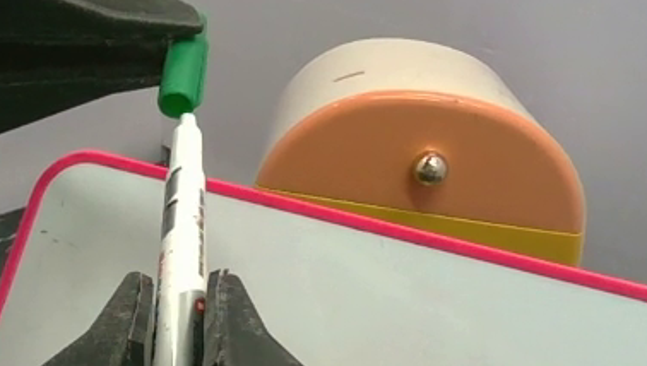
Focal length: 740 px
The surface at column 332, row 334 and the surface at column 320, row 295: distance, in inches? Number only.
0.6

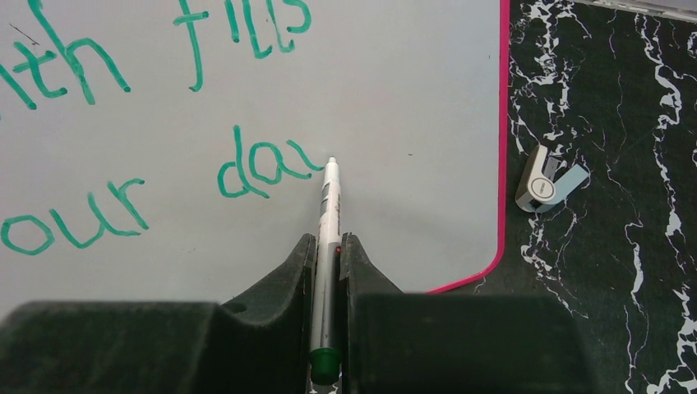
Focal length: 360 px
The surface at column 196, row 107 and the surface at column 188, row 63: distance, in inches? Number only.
0.8

